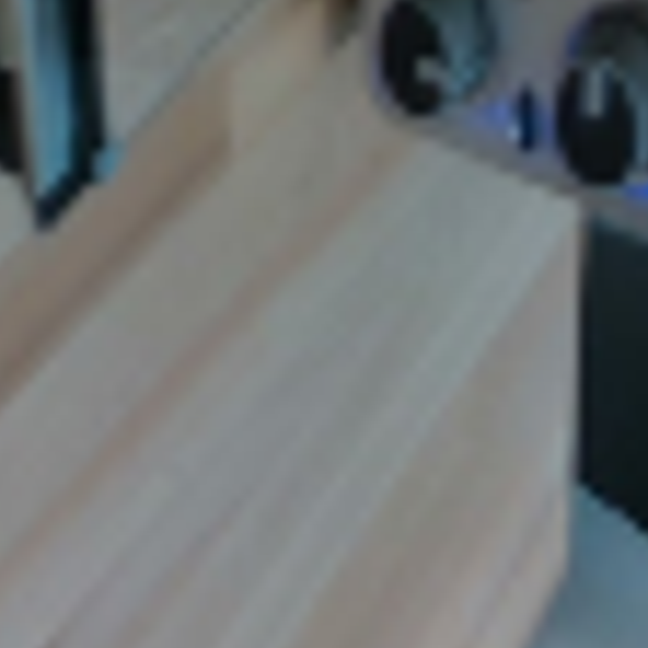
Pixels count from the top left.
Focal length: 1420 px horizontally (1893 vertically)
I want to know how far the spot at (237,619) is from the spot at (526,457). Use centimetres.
Approximately 26.6 cm
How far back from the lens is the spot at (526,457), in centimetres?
Approximately 78.9 cm
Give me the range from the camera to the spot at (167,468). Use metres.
Approximately 0.507 m
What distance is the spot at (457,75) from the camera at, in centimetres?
Approximately 47.4 cm
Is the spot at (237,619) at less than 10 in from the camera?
Nope
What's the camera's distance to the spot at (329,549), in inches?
Approximately 24.5 in
